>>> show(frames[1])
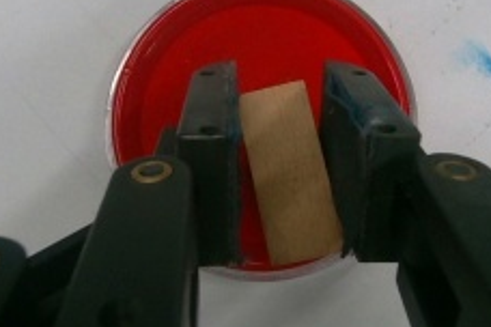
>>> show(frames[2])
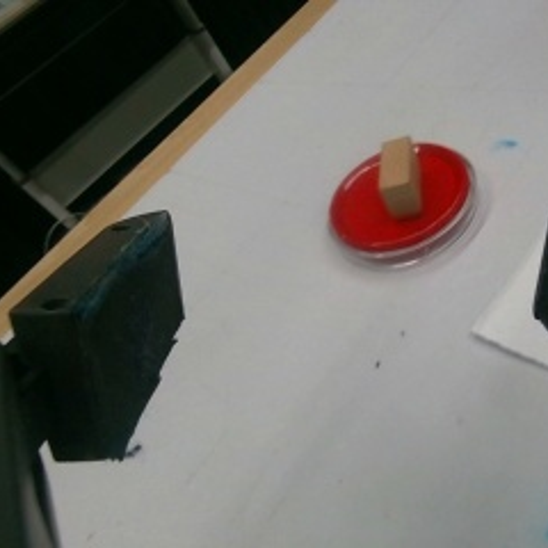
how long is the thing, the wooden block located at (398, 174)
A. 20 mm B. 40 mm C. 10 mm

B

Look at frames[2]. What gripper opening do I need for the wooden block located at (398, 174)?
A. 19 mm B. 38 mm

A

